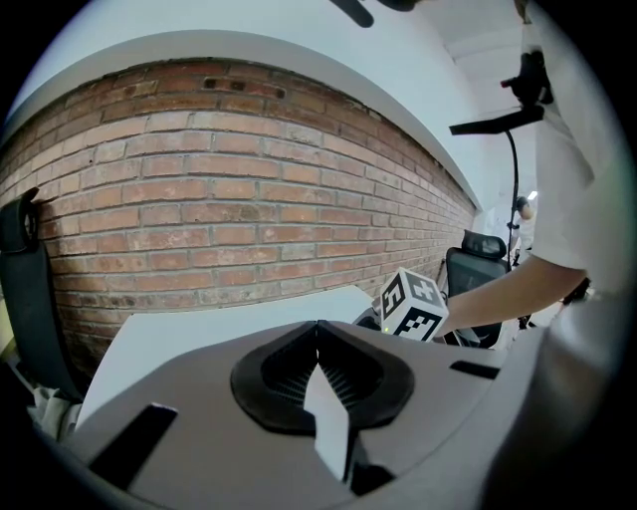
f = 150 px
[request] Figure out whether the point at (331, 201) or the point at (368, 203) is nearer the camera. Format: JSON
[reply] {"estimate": "point at (331, 201)"}
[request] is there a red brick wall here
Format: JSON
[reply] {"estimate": true}
